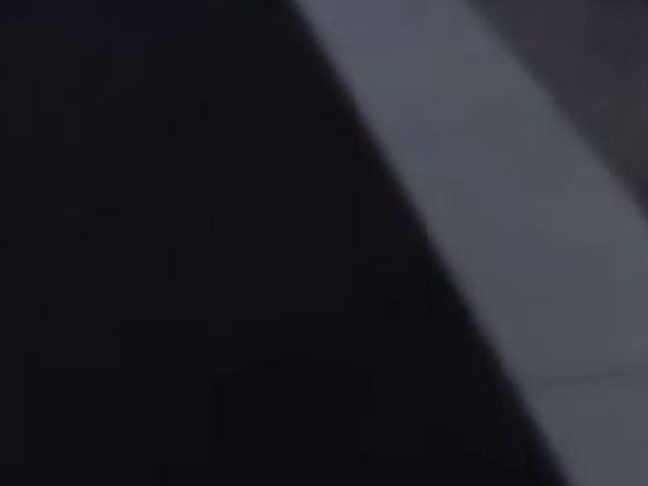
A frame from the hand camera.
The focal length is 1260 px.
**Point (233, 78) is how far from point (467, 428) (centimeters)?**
26.0 centimeters

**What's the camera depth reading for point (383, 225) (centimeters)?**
52.1 centimeters

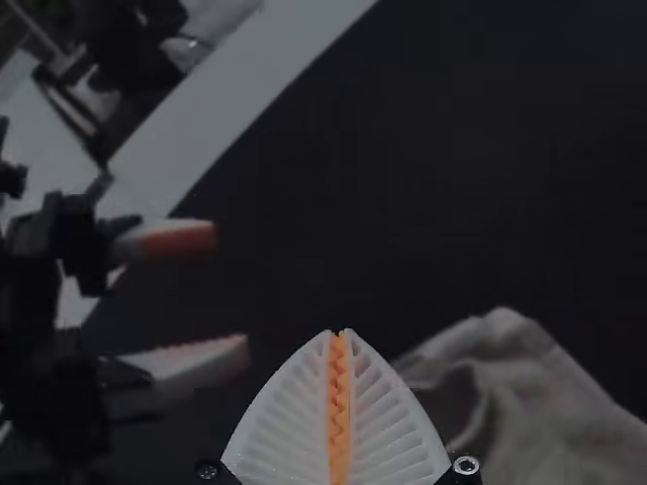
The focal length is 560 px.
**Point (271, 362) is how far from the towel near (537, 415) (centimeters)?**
17.7 centimeters

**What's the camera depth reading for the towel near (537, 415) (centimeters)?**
23.9 centimeters

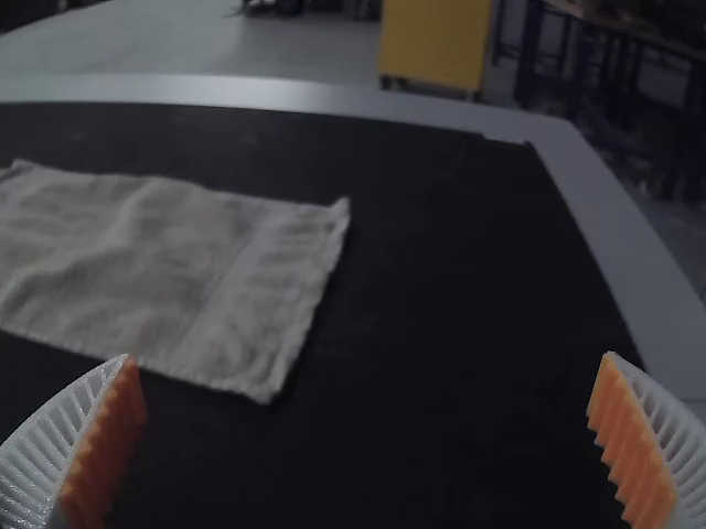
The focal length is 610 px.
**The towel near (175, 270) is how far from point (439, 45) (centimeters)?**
306.3 centimeters

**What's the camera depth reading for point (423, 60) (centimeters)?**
324.3 centimeters

